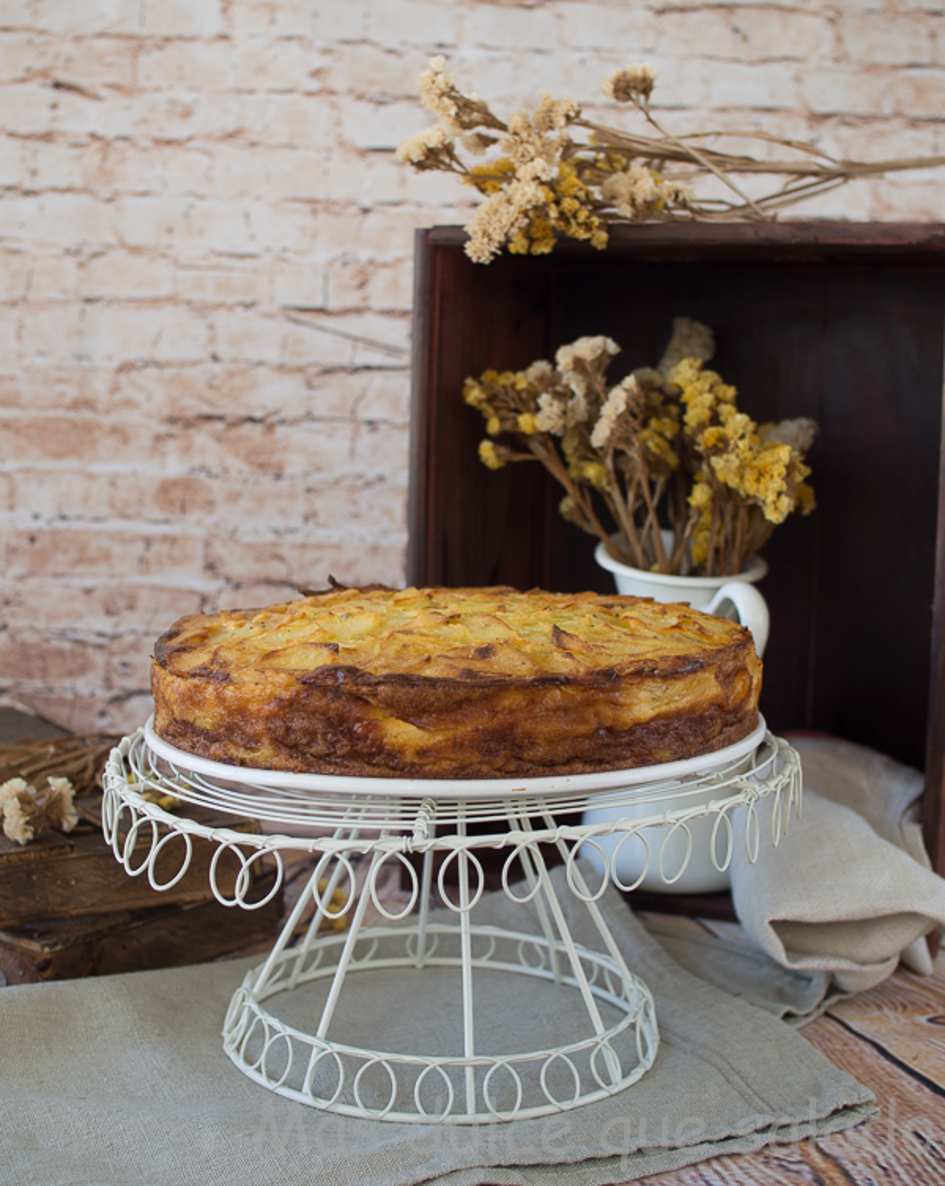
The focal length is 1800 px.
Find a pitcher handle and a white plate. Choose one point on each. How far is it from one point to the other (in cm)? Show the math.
Pitcher handle: at (745, 610), depth ≈ 89.1 cm
White plate: at (457, 783), depth ≈ 68.1 cm
Difference in the image plane ≈ 15.5 cm
Depth difference = 89.1 − 68.1 = 21.0 cm
Distance = √(difference in the image plane² + depth difference²) = √(15.5² + 21.0²) = 26.1 cm
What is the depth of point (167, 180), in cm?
118.2
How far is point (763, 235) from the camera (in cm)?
93.4
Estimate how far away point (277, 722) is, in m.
0.697
